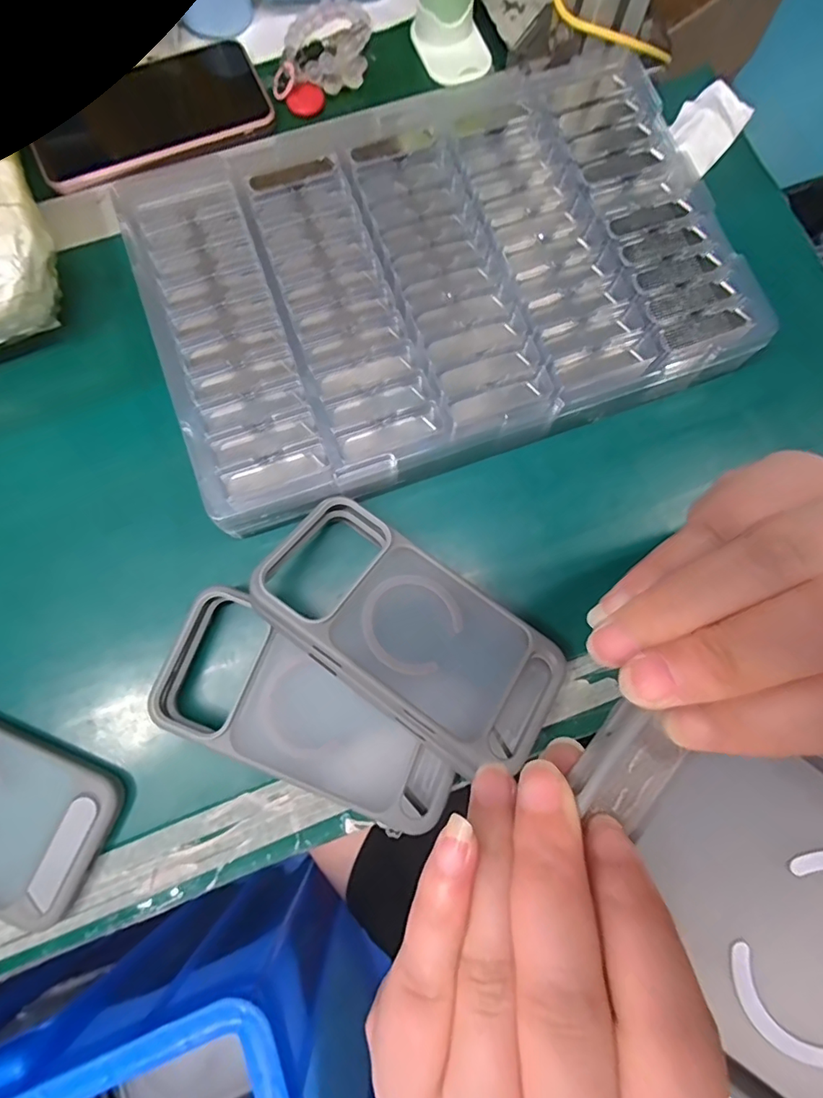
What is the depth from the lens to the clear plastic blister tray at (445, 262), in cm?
30.8
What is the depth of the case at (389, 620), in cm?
27.4
